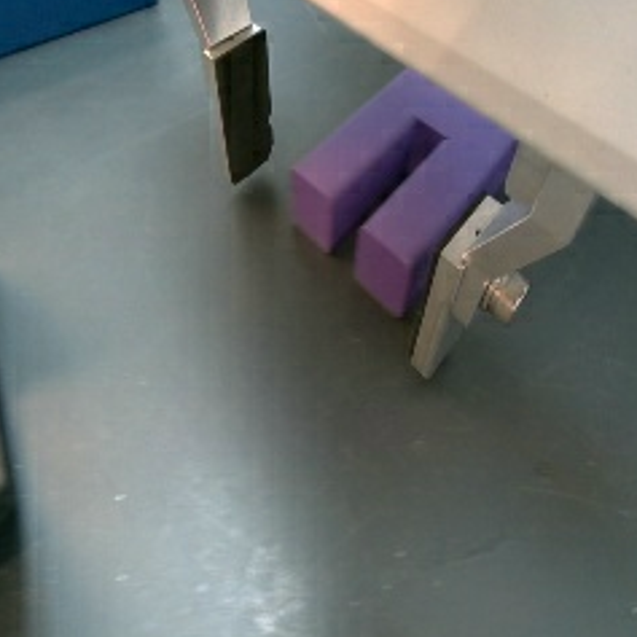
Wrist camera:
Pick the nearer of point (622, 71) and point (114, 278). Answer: point (622, 71)
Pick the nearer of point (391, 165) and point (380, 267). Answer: point (380, 267)
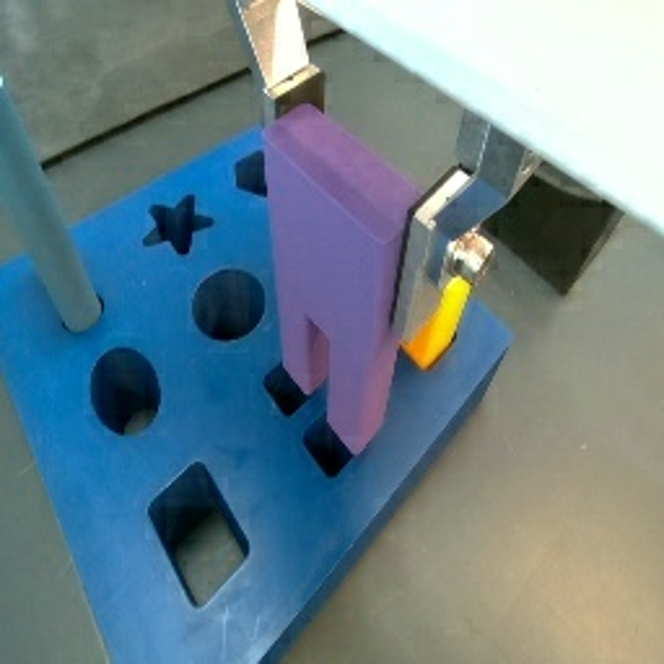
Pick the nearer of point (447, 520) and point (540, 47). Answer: point (540, 47)
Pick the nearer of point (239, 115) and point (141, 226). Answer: point (141, 226)
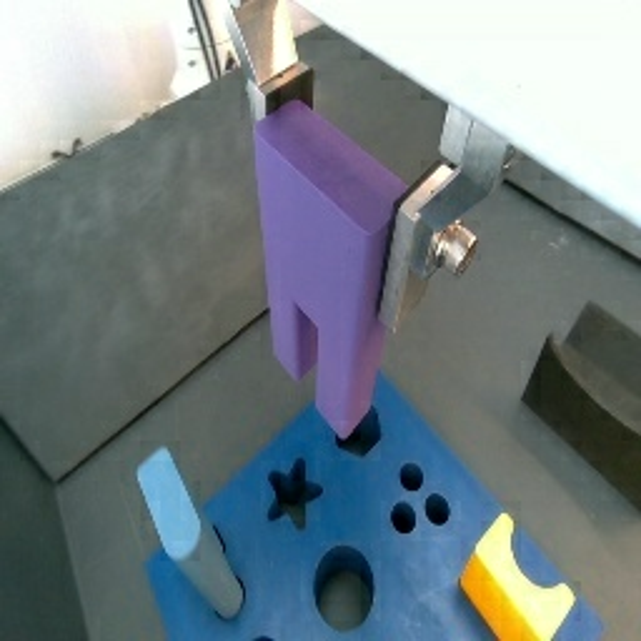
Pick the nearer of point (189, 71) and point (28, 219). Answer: point (28, 219)
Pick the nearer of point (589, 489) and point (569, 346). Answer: point (589, 489)
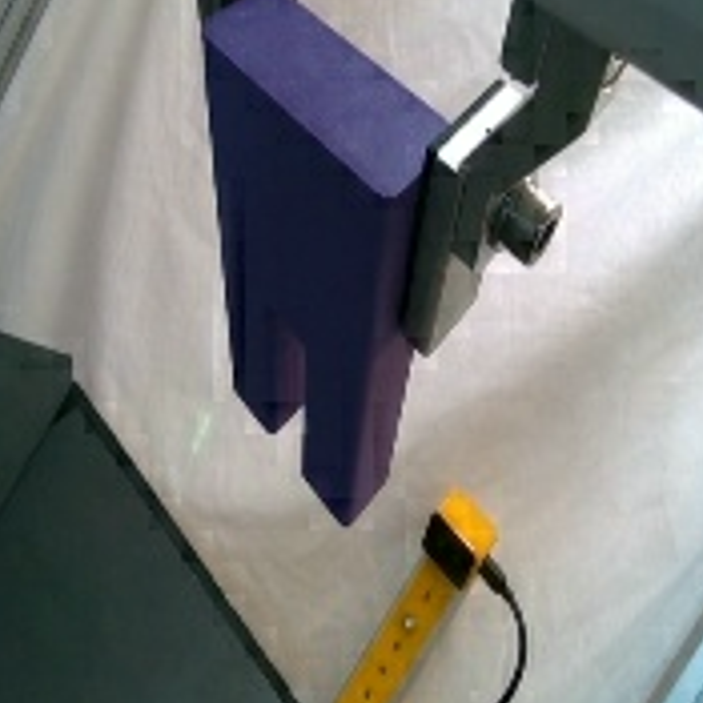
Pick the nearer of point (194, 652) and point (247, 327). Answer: point (247, 327)
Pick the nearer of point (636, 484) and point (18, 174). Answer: point (636, 484)
